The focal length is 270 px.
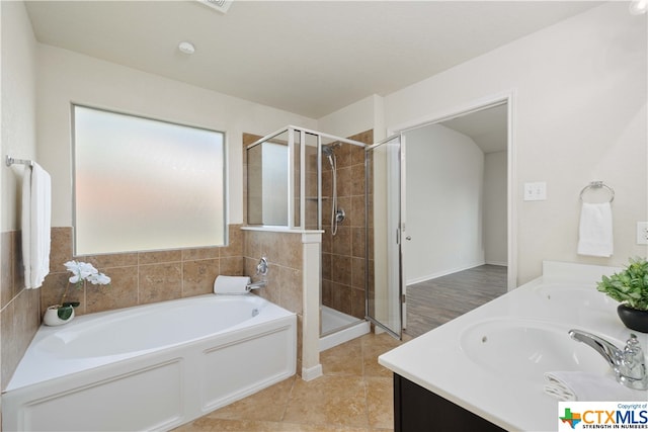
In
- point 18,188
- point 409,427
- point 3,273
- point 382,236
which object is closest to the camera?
point 409,427

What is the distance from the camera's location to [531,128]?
74.0 inches

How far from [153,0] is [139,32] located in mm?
388

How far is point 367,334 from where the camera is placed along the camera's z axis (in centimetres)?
283

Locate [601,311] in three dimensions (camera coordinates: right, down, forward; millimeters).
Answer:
(1220, 418, 1201)

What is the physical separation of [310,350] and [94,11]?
8.68 ft

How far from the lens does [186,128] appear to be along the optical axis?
265 cm

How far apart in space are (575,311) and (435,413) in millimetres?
920

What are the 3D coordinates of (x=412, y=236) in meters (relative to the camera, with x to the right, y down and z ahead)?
(1.48, 0.34, 4.57)

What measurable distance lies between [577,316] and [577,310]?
0.11 m

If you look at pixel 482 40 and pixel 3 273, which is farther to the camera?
pixel 482 40

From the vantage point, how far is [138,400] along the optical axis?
146cm

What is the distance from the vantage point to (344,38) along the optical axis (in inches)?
76.6

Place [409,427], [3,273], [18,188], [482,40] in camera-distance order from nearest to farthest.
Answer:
[409,427] → [3,273] → [18,188] → [482,40]

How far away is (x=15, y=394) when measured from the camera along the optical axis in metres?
1.19

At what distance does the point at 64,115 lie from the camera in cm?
205

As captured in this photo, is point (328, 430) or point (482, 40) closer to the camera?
point (328, 430)

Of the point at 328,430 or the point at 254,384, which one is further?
the point at 254,384

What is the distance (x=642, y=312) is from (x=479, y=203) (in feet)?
17.9

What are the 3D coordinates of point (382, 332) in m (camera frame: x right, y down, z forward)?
(0.61, 1.21, 2.86)

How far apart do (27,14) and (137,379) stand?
2280 mm

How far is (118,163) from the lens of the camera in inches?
91.7

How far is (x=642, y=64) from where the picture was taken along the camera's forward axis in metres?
1.48
